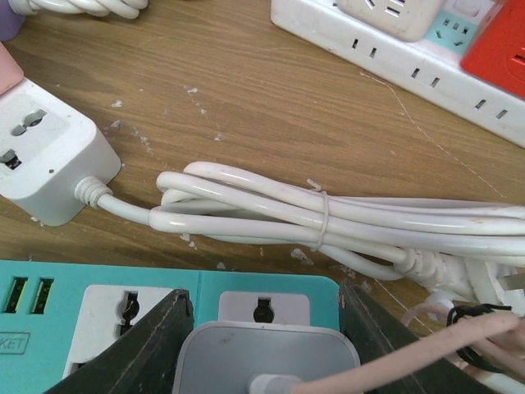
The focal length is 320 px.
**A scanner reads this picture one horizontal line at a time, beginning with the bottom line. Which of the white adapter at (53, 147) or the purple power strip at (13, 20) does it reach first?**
The white adapter.

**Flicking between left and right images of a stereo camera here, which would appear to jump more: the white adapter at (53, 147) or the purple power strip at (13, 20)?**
The white adapter.

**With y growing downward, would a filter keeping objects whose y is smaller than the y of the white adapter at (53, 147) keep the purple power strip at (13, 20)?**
Yes.

